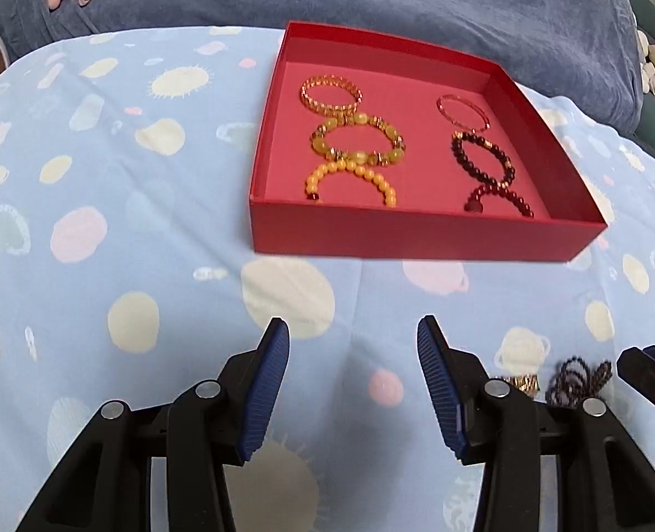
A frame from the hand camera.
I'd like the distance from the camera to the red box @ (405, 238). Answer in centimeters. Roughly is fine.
Roughly 18 centimeters
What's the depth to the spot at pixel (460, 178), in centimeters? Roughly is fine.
Roughly 25 centimeters
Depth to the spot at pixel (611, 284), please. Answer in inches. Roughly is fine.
Roughly 9 inches
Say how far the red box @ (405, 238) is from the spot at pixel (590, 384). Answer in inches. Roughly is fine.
Roughly 7 inches
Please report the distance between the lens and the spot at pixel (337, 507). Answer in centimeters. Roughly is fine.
Roughly 13 centimeters
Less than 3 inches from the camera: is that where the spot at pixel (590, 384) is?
No
